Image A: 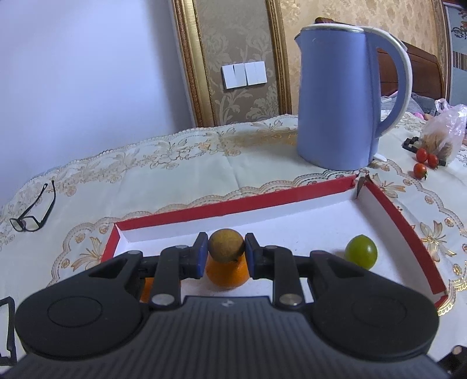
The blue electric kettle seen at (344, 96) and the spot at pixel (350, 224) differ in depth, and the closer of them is the spot at pixel (350, 224).
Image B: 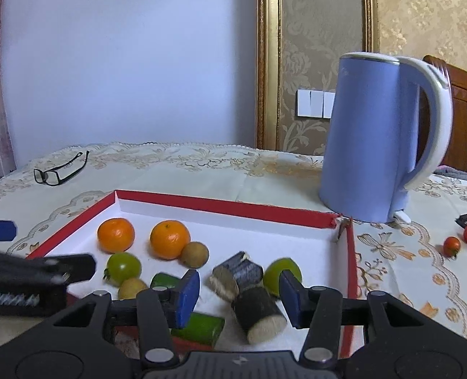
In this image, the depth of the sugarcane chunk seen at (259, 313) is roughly 17.3 cm.
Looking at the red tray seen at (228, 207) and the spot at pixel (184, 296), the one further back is the red tray seen at (228, 207).
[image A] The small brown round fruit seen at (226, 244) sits 13.3 cm from the camera.
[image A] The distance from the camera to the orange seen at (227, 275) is 17.0 cm.
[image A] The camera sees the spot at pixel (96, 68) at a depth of 61.6 cm.
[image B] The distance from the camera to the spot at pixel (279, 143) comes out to 89.2 cm.
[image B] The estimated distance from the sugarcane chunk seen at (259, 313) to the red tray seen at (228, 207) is 16.8 cm.
